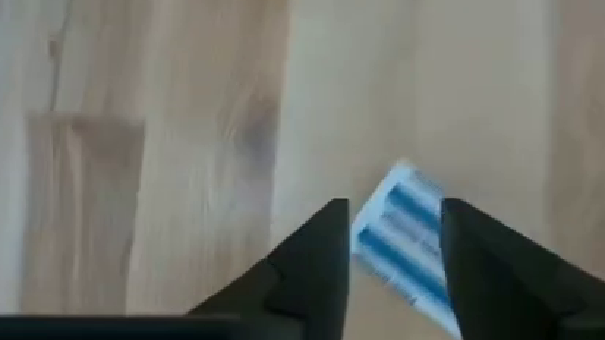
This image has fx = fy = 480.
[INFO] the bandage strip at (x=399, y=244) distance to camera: 146 mm
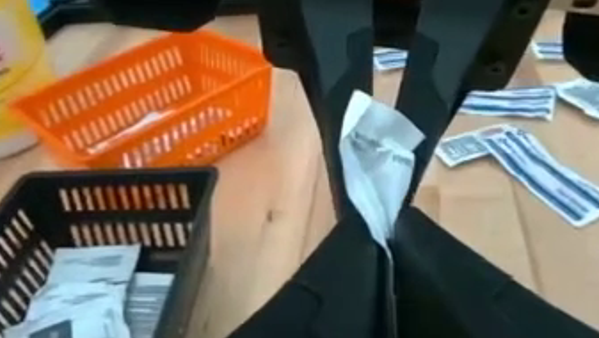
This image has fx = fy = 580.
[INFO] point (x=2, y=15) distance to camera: 407 mm
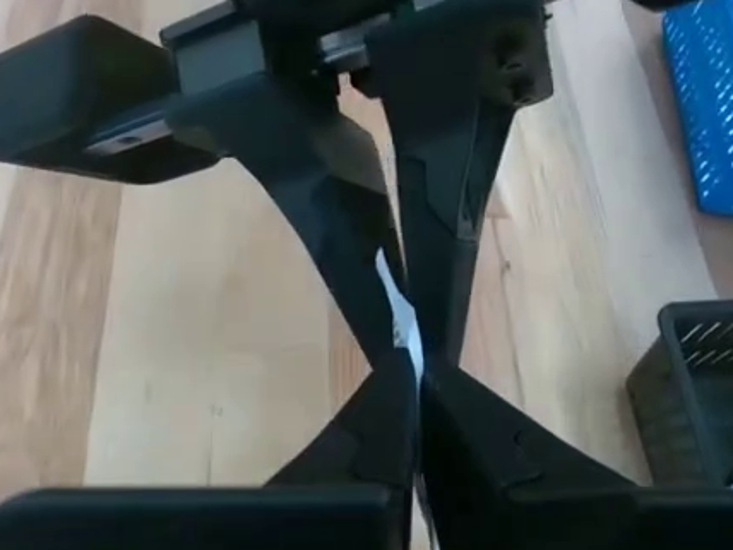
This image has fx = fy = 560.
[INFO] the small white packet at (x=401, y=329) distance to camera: 120 mm
